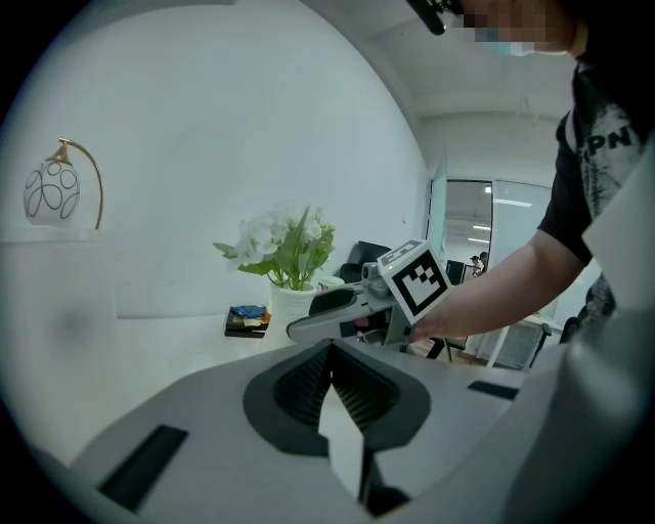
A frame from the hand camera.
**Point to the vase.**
x=294, y=301

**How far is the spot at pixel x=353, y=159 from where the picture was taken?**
731 mm

